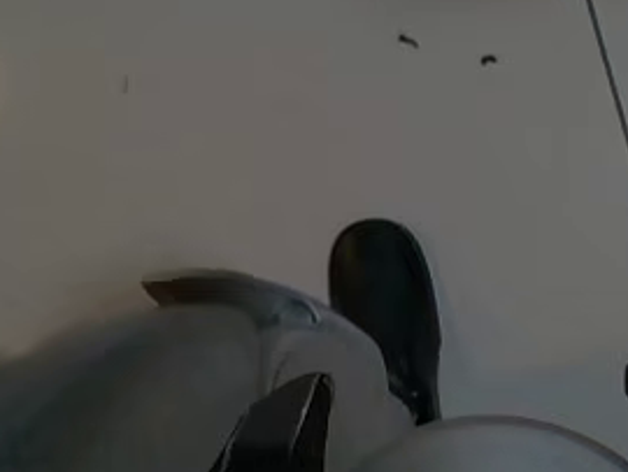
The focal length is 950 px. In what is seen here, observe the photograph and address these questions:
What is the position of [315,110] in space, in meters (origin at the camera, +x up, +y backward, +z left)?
(0.082, -0.613, -0.002)

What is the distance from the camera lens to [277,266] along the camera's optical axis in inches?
24.38

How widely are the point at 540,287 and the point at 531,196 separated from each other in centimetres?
5.8

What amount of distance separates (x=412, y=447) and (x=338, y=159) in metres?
0.525

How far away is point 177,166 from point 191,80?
57 millimetres

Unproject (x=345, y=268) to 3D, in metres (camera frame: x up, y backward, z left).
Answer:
(-0.020, -0.606, -0.021)

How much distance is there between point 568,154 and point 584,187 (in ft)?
0.075

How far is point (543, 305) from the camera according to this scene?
58.5 cm

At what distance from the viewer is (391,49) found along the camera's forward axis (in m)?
0.602

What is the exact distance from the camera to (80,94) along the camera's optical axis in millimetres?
645

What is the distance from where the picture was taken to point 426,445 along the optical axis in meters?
0.089

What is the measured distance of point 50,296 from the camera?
0.648 meters

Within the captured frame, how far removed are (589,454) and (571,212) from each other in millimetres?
512

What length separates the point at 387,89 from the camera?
1.978 feet

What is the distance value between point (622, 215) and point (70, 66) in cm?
37.4

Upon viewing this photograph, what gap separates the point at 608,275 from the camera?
1.891 ft

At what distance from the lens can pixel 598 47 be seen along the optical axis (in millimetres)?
575

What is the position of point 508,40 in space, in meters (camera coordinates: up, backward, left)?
(0.124, -0.587, -0.123)
